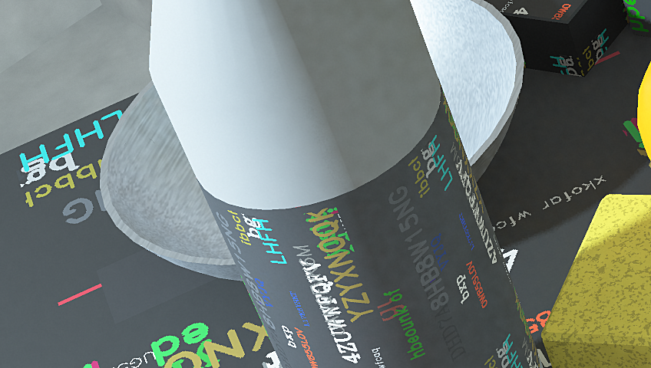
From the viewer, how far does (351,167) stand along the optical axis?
0.64 m

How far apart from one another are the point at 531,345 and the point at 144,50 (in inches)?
59.78

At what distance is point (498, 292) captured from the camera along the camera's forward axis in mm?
691

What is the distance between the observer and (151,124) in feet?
2.99

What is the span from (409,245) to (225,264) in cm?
16.7

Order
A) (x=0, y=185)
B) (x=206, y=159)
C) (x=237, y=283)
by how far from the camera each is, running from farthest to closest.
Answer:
(x=0, y=185) → (x=237, y=283) → (x=206, y=159)

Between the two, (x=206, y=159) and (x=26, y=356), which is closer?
(x=206, y=159)

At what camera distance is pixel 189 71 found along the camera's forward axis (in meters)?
0.63

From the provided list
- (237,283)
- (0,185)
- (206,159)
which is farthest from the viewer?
(0,185)

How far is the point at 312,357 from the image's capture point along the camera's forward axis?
68.2 centimetres

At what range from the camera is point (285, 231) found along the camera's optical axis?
647 mm

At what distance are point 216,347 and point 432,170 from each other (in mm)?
216

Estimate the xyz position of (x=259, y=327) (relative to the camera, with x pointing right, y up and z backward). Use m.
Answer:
(-0.024, -0.053, -0.848)

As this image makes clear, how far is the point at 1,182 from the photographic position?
979 millimetres

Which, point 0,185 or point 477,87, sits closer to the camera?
point 477,87

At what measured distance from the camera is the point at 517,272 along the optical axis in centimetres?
82.5

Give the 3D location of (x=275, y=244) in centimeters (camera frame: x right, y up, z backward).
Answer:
(-1.4, -1.7, -65.3)

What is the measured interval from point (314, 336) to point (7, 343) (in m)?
0.25

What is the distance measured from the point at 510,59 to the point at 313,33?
256 mm

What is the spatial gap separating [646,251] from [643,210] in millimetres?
21

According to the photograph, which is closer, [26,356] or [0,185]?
[26,356]

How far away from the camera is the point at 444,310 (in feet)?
2.20

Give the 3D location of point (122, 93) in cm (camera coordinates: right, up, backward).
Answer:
(-19.1, 8.5, -216.0)
